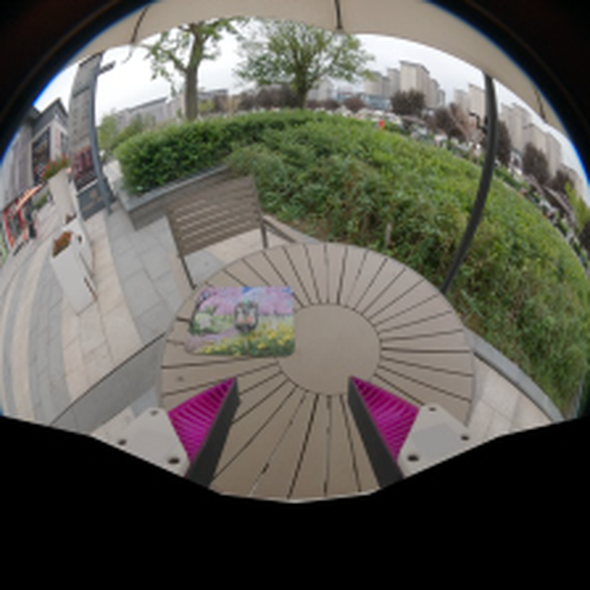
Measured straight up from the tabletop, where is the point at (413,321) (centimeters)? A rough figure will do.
About 0 centimetres

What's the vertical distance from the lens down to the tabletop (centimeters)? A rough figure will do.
About 46 centimetres

